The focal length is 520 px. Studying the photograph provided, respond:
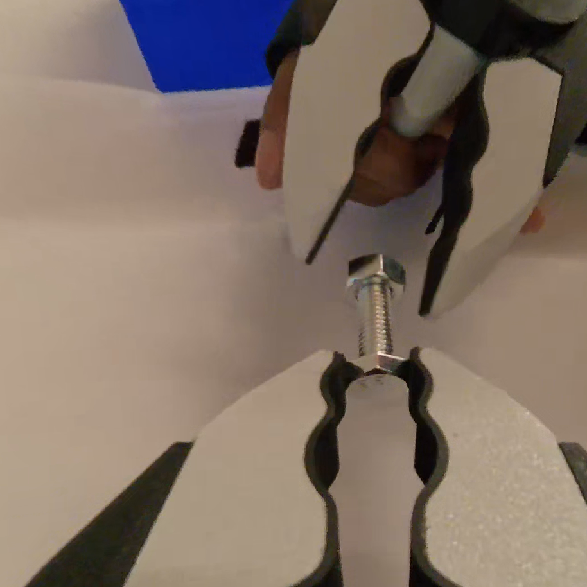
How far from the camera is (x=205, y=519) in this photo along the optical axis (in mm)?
78

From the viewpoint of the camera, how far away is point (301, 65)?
0.155m

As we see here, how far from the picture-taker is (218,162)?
0.327 meters

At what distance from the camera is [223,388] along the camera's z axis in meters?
0.217

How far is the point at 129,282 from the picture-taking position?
0.870 feet

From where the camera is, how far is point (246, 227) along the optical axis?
0.940 feet

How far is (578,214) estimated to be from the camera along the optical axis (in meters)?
0.271

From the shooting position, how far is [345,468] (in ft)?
0.607

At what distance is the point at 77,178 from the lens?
0.326m
